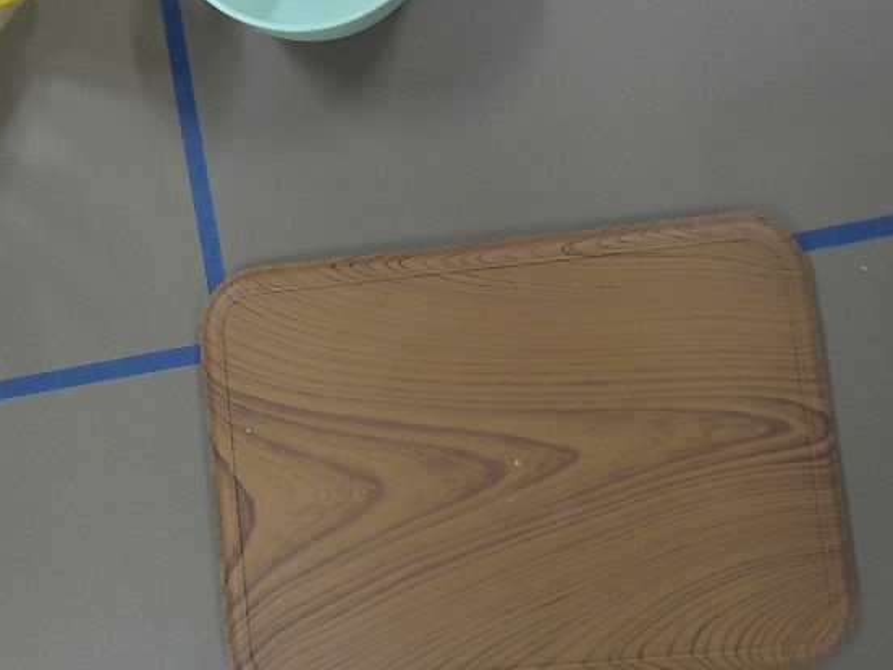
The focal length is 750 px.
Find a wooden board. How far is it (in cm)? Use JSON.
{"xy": [536, 452], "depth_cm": 36.8}
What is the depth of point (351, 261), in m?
0.382
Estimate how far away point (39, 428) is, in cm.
39.5
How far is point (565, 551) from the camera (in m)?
0.364
